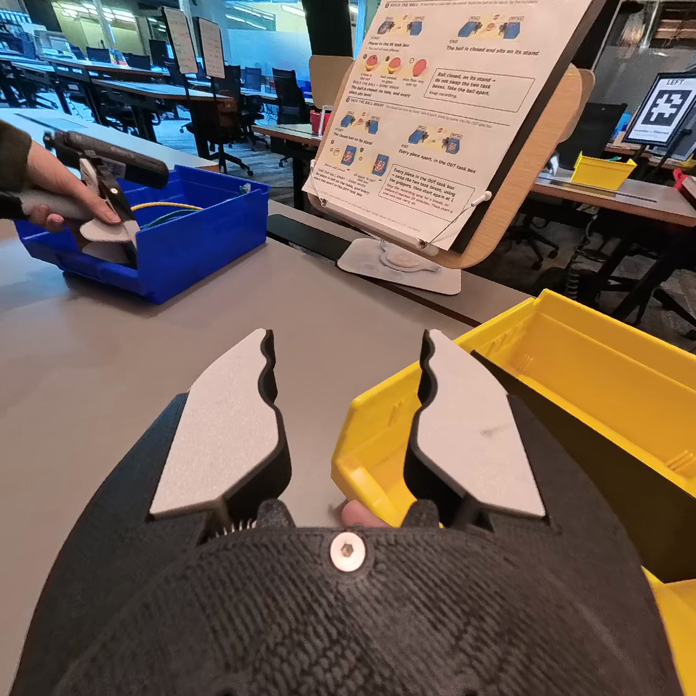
What's the camera's distance to the spot at (164, 389)? In mm, please.
=> 297
Please report the distance between the lens and the spot at (225, 140). In mm, please.
=> 3218
Say the depth of the spot at (643, 199). In mm, please.
=> 1228
At what distance from the camera does the spot at (586, 91) appear? In mm, please.
=> 768
Range to the spot at (407, 74)? In mm, please.
=> 403
Tell me the distance between the camera and the spot at (627, 25). In mm, please.
=> 4078
